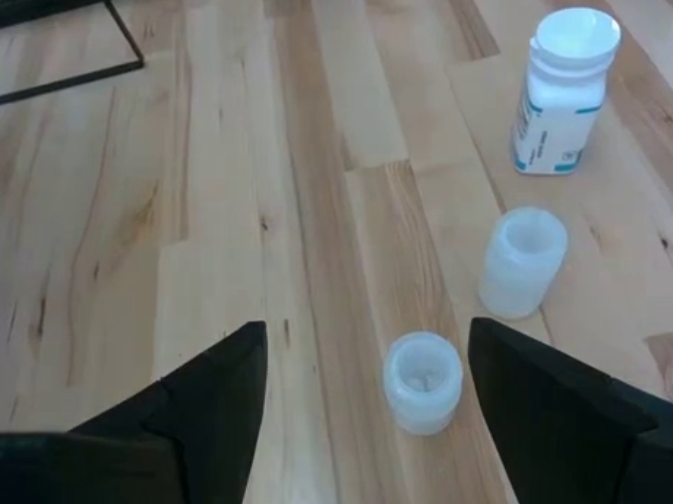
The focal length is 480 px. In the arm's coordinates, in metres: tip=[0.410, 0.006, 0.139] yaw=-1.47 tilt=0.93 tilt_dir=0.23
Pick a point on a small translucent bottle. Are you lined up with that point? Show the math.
Small translucent bottle: pixel (422, 382)
Where the gripper would land if it went straight down: (398, 456)
Error right in the picture ≈ 0.014 m
Error up in the picture ≈ 0.018 m
Picture right, in the arm's axes = (cos(yaw), sin(yaw)) = (cos(-1.47), sin(-1.47)) = (0.101, -0.995)
Picture up, in the arm's axes = (-sin(yaw), cos(yaw)) = (0.995, 0.101)
Move = error right × picture right + error up × picture up = 0.014 × (0.101, -0.995) + 0.018 × (0.995, 0.101) = (0.019, -0.012) m
Target = tip + move = (0.410, 0.006) + (0.019, -0.012) = (0.429, -0.006) m
Distance to move = √(0.019² + (-0.012)²) = 0.022 m
Lined up (within 0.02 m)? 0.022 ≥ 0.02, so no
